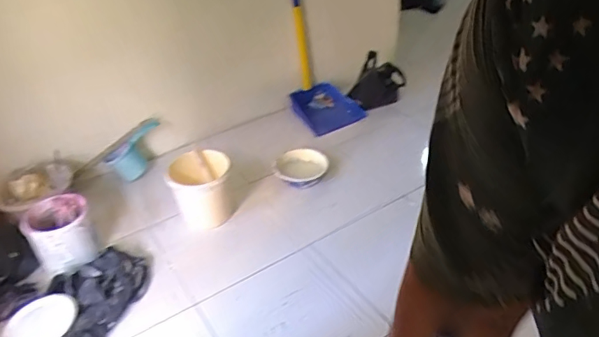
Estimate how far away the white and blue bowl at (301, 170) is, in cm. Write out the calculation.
Edges: (272, 167), (328, 167)
Real span ≈ 20.1 cm
Span in the image = 328 - 272 = 56 px
Focal length ≈ 490 px
Depth = focal length * real span / span in the image = 490 * 20.1 / 56 = 175.9 cm
